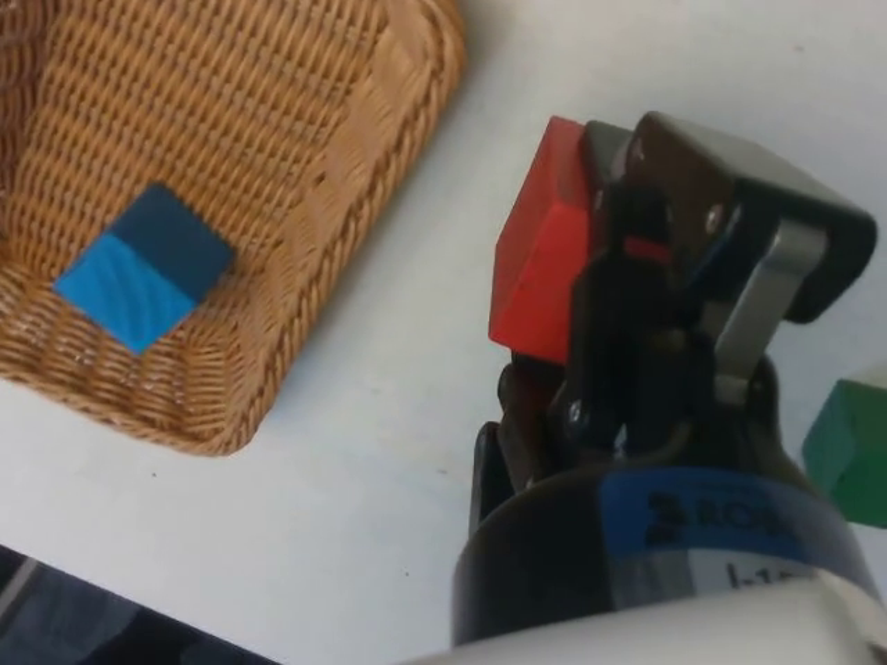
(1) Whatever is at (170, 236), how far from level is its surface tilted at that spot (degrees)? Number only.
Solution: 87
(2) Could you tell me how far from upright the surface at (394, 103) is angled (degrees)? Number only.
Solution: 21
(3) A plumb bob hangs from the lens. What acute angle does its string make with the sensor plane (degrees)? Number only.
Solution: 51
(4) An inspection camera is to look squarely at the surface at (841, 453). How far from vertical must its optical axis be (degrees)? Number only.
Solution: 90
